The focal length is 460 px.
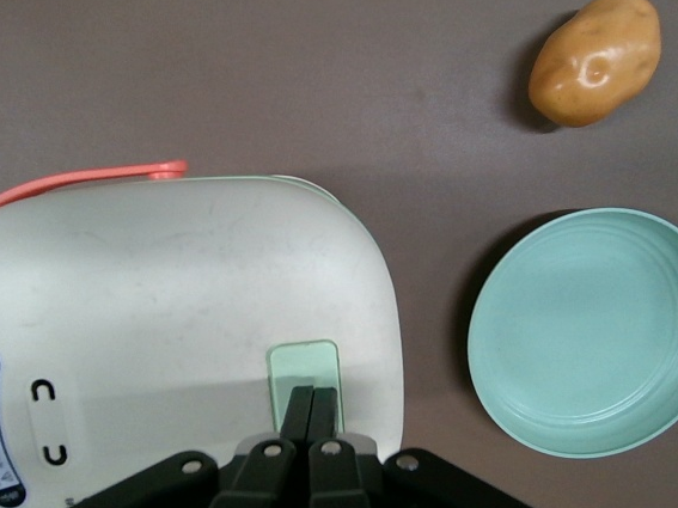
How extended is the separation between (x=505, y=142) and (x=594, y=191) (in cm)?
8.1

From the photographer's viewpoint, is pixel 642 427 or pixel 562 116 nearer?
pixel 562 116

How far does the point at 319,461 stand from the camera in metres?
0.10

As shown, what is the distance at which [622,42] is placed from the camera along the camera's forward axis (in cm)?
27.4

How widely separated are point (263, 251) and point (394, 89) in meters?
0.21

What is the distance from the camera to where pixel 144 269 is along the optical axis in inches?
6.35

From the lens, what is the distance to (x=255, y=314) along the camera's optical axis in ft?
0.54

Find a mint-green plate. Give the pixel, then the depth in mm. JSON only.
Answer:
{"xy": [596, 329], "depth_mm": 360}

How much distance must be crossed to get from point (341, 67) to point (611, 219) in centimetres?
22.6

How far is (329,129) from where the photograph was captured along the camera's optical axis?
331 mm

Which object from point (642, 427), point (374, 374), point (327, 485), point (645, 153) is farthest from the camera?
point (642, 427)

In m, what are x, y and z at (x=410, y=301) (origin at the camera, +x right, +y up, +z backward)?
(0.056, -0.037, -0.358)

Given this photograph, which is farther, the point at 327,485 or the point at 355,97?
the point at 355,97

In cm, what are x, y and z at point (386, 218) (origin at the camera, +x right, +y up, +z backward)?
(3.6, 2.7, -34.5)

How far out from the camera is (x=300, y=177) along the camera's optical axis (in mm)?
337

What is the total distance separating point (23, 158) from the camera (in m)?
0.33

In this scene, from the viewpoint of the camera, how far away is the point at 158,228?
163 mm

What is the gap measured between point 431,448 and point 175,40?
0.37 metres
